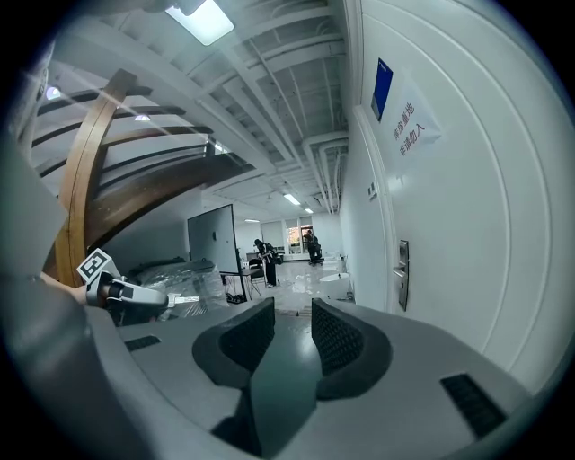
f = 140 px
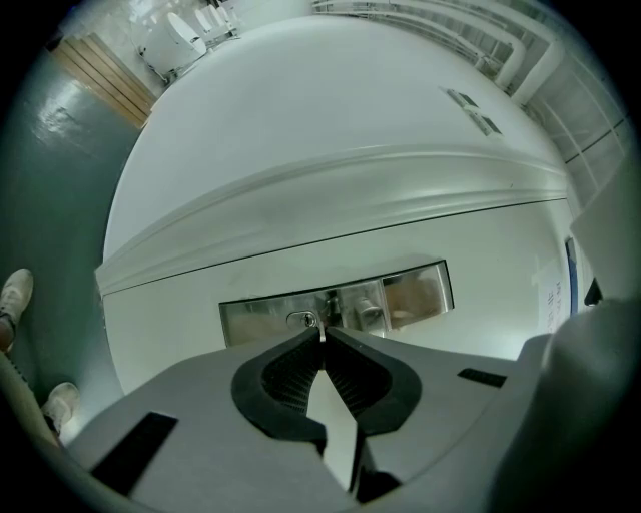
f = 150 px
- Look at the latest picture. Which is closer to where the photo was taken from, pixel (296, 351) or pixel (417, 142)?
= pixel (296, 351)
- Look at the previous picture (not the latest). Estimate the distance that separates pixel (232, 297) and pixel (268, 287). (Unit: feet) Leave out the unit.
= 4.6
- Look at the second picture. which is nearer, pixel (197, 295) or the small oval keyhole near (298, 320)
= small oval keyhole near (298, 320)
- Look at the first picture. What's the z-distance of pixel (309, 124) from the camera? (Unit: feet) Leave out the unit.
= 4.7
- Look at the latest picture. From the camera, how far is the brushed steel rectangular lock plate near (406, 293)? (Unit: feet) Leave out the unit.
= 0.5
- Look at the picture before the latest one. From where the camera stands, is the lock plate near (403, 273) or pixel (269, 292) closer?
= lock plate near (403, 273)
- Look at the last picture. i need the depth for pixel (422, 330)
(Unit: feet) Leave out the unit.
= 0.5
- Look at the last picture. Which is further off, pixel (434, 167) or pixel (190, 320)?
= pixel (190, 320)
